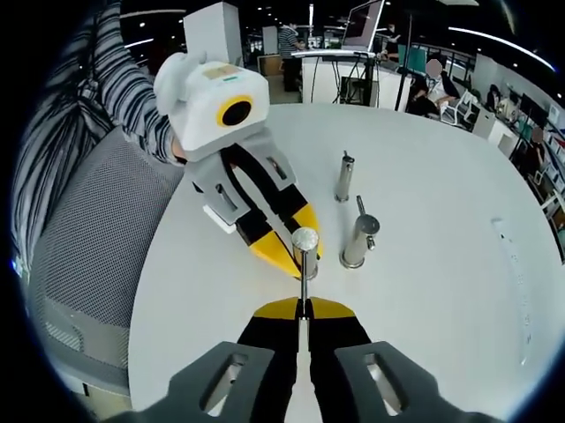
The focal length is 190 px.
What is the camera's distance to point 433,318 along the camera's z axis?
0.432ft

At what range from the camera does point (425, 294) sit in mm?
150

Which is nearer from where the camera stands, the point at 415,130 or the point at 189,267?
the point at 189,267

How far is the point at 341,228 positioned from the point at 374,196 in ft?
0.25

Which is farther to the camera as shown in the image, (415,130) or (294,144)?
(415,130)

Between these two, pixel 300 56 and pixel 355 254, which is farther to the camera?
pixel 300 56

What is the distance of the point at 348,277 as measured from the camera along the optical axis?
0.17 m

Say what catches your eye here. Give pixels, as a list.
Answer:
- cotter pin [305,280]

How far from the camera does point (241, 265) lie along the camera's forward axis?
18.5cm

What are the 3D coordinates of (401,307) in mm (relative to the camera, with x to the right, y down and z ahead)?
(107, 94, 147)

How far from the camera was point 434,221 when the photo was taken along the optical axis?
0.681 feet

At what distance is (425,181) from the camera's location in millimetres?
258

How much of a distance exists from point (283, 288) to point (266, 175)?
10.7 cm

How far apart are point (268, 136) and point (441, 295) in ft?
0.83

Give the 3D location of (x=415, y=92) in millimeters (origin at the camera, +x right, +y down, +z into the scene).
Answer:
(1414, -1427, 1470)

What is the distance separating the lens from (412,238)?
195 mm

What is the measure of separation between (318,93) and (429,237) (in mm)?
2006

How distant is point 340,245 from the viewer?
0.20 metres
